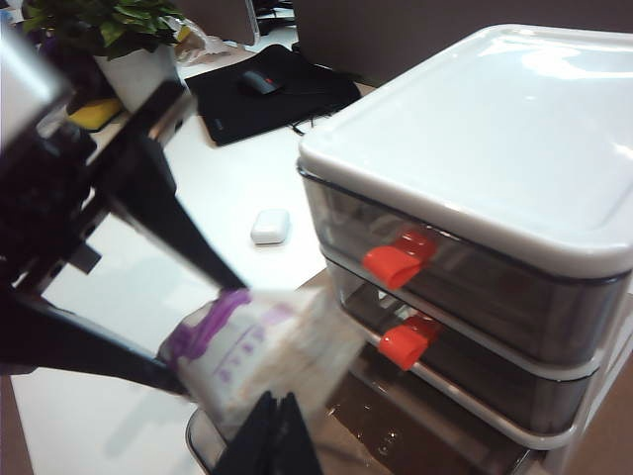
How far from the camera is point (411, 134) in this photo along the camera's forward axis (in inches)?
7.25

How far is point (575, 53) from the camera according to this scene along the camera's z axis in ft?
0.735

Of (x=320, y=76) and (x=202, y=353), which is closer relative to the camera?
(x=202, y=353)

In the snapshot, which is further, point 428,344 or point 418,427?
point 418,427

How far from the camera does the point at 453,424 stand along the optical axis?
0.244 metres

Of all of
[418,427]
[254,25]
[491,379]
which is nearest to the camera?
[491,379]

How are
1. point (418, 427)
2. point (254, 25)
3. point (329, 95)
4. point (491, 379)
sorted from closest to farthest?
point (491, 379)
point (418, 427)
point (329, 95)
point (254, 25)

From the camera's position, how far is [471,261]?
0.492 ft

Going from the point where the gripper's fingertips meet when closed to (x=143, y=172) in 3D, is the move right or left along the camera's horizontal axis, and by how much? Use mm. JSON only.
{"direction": "left", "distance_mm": 58}

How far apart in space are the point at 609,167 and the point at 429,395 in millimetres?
164

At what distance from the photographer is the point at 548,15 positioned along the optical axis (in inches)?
21.72

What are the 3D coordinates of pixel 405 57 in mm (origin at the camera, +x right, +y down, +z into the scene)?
(141, -304, 771)

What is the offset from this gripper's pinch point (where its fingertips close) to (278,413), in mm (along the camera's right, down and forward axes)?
(0, 1, 0)

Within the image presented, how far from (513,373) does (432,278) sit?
0.154 feet

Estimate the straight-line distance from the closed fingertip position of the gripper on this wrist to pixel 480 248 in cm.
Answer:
8.2

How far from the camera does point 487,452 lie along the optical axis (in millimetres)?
228

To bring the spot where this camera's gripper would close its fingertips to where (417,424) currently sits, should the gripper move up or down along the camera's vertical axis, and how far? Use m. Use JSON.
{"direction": "down", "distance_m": 0.067}

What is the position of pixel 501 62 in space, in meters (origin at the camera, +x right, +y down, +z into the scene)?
(0.091, -0.088, 0.229)

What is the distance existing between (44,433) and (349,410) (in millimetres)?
273

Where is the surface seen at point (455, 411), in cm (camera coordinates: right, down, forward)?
(7.4, 9.7, 25.0)

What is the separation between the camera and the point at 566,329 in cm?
13.7

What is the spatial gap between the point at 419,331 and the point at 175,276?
392mm

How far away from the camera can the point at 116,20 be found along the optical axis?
0.780 meters

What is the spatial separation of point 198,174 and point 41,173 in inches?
22.03

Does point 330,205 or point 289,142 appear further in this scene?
point 289,142

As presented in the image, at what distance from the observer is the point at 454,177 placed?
15.6 cm

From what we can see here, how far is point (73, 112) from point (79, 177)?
0.933 meters
